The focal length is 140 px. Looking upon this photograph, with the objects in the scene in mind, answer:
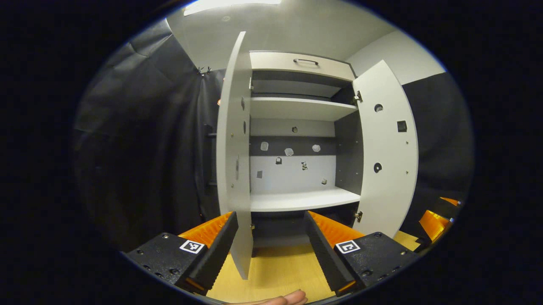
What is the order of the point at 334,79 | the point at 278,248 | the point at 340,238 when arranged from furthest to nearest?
the point at 278,248, the point at 334,79, the point at 340,238

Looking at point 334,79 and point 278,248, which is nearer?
point 334,79

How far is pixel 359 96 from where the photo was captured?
0.420 metres

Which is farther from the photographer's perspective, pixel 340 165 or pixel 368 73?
pixel 340 165

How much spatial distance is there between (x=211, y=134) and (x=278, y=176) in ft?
1.679

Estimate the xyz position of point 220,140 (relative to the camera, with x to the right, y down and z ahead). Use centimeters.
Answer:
(-7.3, -2.3, 18.6)

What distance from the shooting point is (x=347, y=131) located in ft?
1.879

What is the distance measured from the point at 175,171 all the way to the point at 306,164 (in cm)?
72.8

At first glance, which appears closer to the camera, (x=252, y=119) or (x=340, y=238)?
(x=340, y=238)

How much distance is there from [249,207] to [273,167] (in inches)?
12.84

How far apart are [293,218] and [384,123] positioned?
0.703 metres

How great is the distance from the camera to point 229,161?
203mm

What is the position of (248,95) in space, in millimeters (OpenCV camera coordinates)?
(-71, -210, 390)

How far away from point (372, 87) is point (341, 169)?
48.6 cm

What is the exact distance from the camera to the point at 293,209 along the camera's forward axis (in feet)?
1.398

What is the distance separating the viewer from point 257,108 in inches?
20.17

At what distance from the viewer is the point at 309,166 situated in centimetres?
69.8

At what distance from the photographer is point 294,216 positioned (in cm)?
70.9

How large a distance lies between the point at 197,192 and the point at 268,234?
1.917 ft

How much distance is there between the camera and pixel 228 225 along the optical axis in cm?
11.7

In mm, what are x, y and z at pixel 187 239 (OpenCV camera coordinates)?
(-63, 72, 67)

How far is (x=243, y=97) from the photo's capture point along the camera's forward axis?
30.0 cm

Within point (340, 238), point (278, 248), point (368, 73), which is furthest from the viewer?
point (278, 248)
